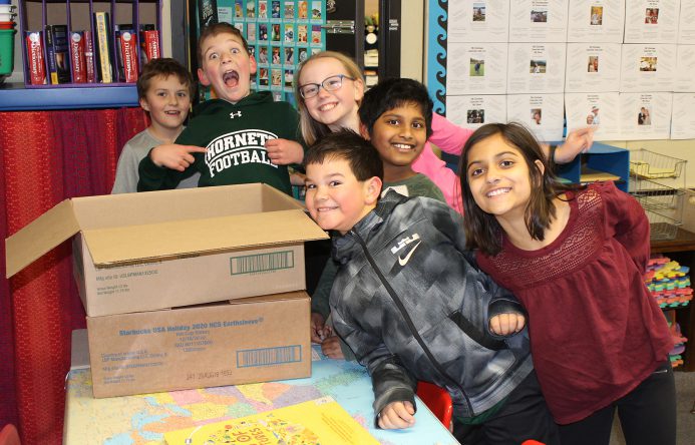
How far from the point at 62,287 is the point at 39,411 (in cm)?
45

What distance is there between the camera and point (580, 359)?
5.26 ft

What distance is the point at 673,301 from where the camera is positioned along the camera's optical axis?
3.23 meters

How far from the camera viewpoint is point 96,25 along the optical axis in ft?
7.92

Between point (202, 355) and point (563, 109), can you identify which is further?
point (563, 109)

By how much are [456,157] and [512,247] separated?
1.37m

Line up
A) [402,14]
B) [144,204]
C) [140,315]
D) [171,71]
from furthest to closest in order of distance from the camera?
[402,14]
[171,71]
[144,204]
[140,315]

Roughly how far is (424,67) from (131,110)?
48.3 inches

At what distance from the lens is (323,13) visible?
9.19 feet

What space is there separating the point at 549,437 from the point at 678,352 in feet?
6.33

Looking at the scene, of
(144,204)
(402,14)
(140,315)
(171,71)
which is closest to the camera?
(140,315)

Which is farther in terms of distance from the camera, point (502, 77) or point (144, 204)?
point (502, 77)

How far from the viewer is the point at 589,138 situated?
77.6 inches

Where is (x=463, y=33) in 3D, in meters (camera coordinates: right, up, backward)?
(0.48, 0.78, -3.11)

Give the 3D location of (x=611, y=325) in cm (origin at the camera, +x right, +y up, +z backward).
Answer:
(56, -22, -159)

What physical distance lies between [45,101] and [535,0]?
1.99 m

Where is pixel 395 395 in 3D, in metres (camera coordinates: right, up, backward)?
(0.09, -0.31, -1.37)

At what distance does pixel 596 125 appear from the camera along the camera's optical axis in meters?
3.36

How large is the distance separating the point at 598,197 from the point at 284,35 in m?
1.57

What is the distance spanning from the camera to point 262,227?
144 cm

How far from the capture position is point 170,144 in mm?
2010

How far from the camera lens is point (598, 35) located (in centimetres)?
327
